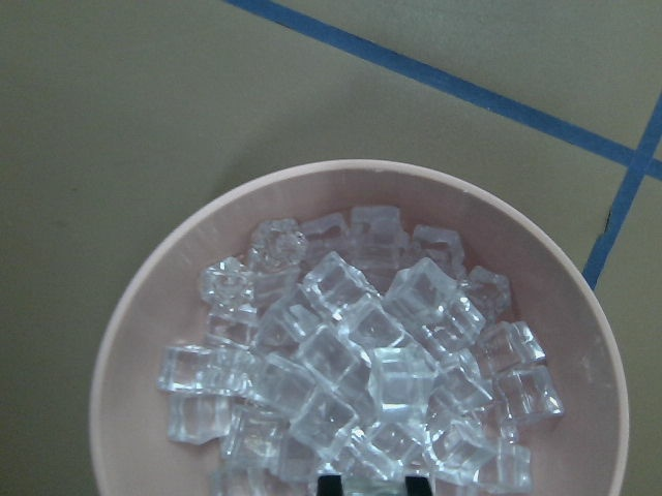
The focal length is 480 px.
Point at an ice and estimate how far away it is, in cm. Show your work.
Pixel: (201, 417)
Edge pixels: (170, 418), (230, 420)
Span in the image = √((230 - 170)² + (420 - 418)²) = 60 px
Physical span ≈ 2.7 cm
Depth = focal length · physical span / span in the image = 480 · 2.7 / 60 = 21.6 cm
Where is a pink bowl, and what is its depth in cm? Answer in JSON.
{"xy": [580, 455], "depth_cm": 19.5}
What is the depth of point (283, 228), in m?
0.221
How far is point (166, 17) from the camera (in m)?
0.266
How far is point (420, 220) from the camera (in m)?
0.222
